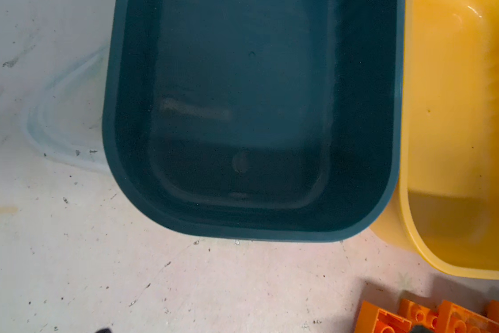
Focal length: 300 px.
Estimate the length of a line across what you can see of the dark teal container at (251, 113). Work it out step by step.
Physical size ≈ 16.7 cm
Edge pixels: (110, 53), (402, 61)
Size in the image = √((402 − 110)² + (61 − 53)²) = 292 px
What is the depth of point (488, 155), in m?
0.281
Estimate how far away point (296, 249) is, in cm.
22.8
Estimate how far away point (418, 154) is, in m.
0.264
